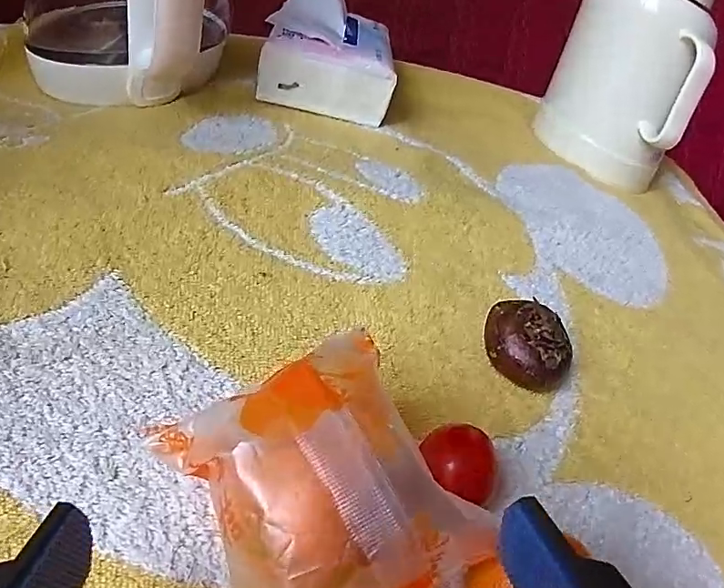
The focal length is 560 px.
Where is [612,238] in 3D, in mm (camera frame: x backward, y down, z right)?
(-357, -41, 172)

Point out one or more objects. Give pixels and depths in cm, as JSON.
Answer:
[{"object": "orange plastic snack packet", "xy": [320, 511], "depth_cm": 12.0}]

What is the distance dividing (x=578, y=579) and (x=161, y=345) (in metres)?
0.163

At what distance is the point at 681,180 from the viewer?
0.526 meters

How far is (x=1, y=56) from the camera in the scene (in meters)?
0.332

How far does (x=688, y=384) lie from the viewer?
269 mm

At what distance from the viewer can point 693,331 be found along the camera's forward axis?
1.022 ft

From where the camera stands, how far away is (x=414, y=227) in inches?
11.56

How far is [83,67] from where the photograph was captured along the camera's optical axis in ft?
1.017

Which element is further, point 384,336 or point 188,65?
point 188,65

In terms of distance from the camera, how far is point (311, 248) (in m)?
0.262

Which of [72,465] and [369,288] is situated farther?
[369,288]

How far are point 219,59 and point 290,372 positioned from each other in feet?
1.167

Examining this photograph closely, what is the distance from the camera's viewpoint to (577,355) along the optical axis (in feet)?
0.849

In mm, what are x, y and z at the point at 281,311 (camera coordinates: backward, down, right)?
(-227, 7, -33)

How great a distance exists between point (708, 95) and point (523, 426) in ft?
3.548

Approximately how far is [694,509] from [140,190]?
0.986 ft
